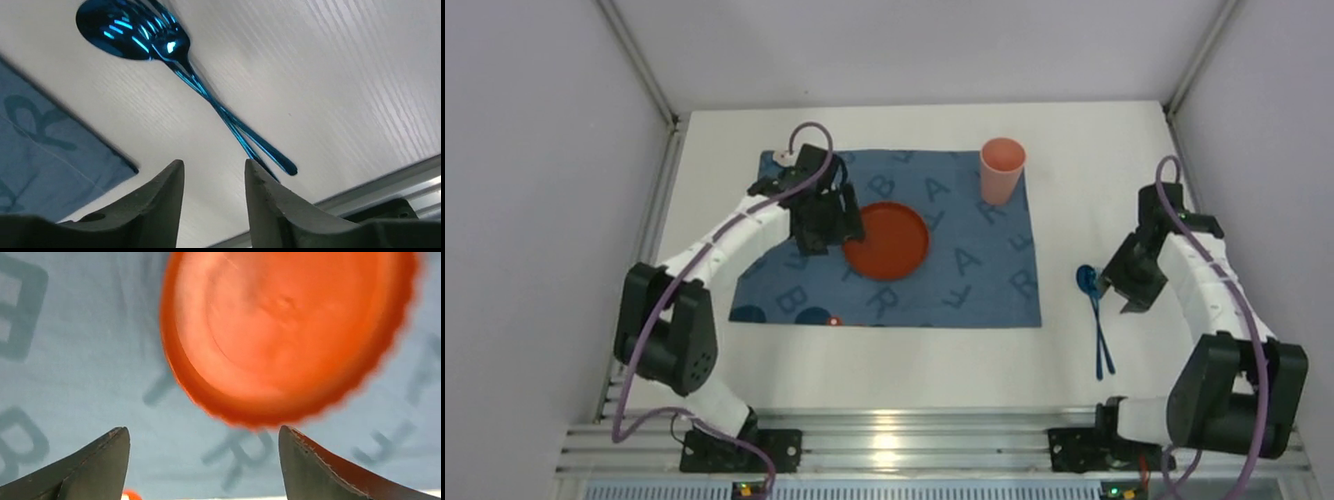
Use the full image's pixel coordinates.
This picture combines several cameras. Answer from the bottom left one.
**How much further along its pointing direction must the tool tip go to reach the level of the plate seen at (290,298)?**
about 4.2 in

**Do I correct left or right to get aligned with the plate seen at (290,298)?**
right

